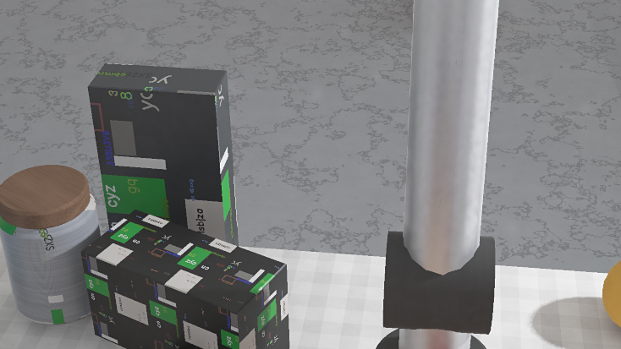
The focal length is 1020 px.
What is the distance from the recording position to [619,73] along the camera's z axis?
9.250ft

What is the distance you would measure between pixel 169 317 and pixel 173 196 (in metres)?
0.115

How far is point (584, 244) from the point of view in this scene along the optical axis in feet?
7.092

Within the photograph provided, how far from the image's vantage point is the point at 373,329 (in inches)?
29.96

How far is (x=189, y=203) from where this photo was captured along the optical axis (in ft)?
2.562

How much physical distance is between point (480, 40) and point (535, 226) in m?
1.717

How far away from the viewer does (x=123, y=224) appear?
74.3 cm

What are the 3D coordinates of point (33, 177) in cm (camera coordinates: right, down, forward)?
(-20.4, 0.2, 75.0)

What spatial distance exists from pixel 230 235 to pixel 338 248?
4.468 feet

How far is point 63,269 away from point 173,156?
115mm

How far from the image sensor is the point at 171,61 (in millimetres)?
2926

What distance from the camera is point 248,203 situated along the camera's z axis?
2312mm

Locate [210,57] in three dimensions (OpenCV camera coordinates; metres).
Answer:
(-0.289, -0.339, 2.945)

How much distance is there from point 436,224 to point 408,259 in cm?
3.3

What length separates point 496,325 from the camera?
762mm

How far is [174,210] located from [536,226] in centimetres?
155.5

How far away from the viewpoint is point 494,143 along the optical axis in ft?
8.254

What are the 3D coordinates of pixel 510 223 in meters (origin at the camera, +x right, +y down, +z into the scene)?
(0.437, 0.107, 2.230)
